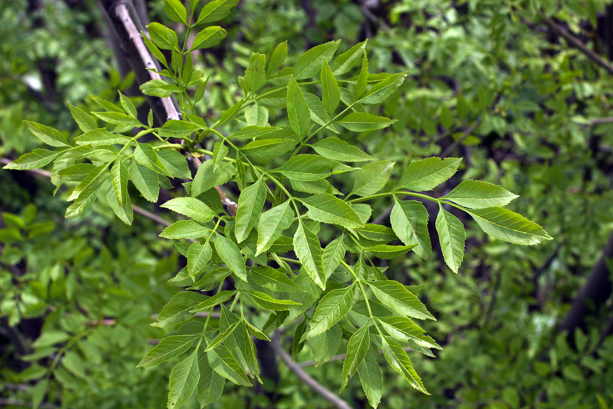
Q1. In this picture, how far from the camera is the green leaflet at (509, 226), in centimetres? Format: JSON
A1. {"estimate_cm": 33.3}

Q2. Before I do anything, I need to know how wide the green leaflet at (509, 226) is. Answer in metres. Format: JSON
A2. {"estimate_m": 0.020}

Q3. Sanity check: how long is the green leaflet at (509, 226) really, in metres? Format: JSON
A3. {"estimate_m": 0.060}

